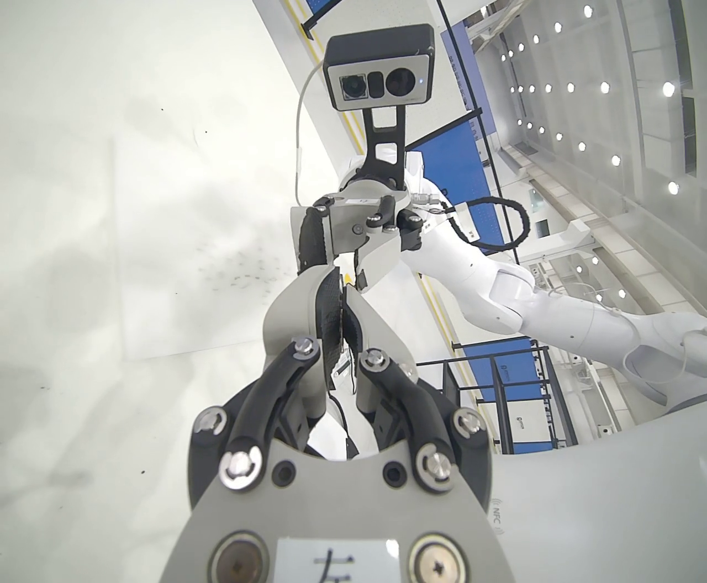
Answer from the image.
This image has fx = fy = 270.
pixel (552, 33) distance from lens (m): 4.67
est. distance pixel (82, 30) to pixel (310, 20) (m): 3.07
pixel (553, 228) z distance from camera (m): 5.56
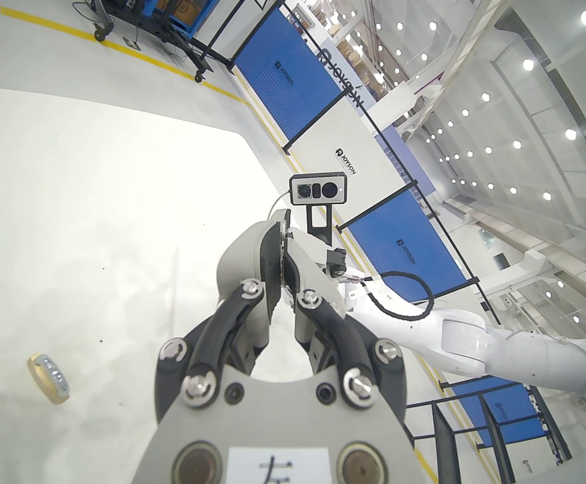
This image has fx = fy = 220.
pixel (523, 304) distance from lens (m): 3.93
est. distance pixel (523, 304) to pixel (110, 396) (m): 6.20
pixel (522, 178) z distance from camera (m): 4.45
